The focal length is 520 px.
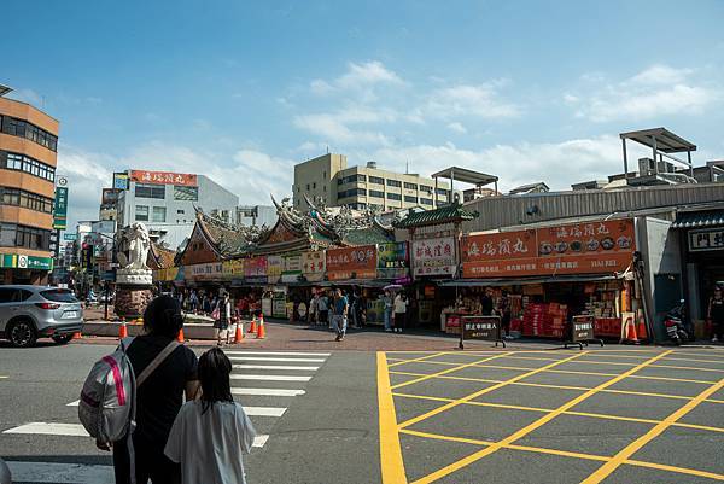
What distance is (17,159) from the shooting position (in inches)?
1540

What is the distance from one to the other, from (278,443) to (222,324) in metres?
11.6

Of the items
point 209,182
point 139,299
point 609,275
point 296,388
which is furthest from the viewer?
point 209,182

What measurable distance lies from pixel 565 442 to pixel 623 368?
6.19 metres

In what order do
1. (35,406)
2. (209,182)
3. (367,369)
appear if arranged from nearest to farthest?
(35,406), (367,369), (209,182)

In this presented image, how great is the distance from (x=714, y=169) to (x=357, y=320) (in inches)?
821

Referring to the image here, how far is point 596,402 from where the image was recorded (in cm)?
808

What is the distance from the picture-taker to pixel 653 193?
72.8 ft

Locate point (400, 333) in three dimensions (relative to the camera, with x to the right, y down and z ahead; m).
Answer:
(1.52, 3.66, 20.59)

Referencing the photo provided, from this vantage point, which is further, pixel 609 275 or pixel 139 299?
pixel 139 299

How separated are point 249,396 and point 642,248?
1407 centimetres

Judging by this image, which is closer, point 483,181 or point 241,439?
point 241,439

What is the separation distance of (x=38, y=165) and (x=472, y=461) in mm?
45720

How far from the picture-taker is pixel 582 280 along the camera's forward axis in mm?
17141

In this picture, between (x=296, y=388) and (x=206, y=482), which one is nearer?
(x=206, y=482)

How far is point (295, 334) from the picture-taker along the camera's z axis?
20.1m

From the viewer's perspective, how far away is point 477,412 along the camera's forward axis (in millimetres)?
7574

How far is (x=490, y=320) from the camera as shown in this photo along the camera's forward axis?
15812 millimetres

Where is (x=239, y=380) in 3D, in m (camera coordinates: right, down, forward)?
(-2.43, 2.75, 10.23)

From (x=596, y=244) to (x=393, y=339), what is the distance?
304 inches

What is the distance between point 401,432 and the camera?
21.5 feet

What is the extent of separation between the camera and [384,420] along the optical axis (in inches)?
280

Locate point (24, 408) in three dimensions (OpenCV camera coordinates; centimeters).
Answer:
(-506, 250, 774)
